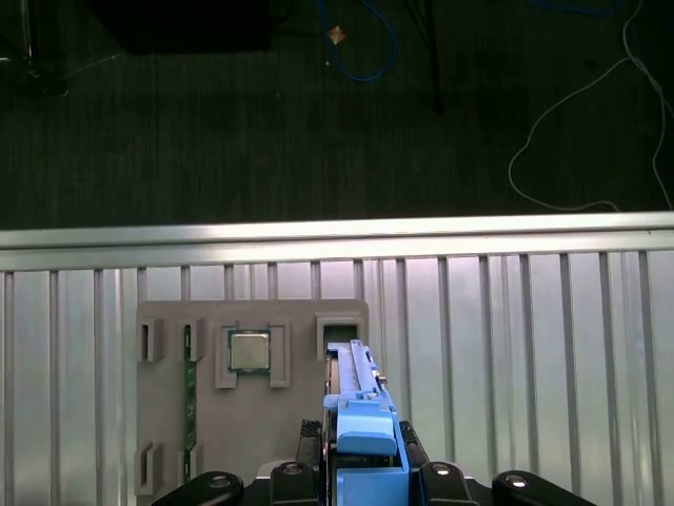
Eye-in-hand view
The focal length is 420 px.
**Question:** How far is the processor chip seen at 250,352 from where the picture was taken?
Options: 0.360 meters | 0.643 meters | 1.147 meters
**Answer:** 0.360 meters

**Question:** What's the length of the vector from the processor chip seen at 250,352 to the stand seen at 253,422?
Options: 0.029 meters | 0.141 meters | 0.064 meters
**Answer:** 0.064 meters

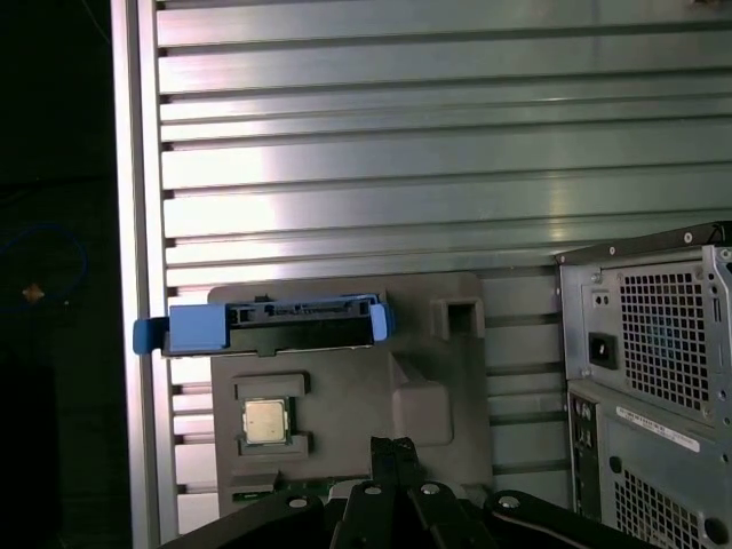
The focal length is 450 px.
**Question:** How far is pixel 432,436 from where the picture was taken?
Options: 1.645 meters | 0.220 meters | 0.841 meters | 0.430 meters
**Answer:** 0.220 meters

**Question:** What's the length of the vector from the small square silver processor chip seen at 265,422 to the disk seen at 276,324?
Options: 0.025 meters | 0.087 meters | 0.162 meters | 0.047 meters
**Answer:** 0.162 meters

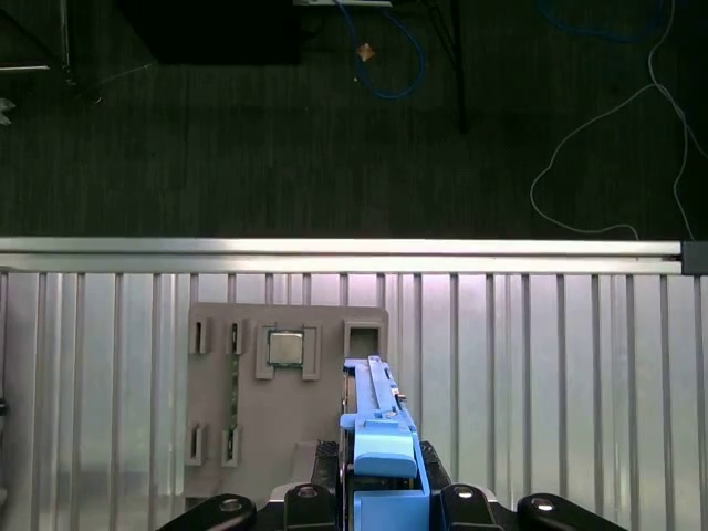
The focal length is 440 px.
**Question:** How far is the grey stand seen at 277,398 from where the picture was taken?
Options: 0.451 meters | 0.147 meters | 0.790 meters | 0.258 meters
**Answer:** 0.451 meters

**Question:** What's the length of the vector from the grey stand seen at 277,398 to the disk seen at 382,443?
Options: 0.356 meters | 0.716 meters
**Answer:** 0.356 meters

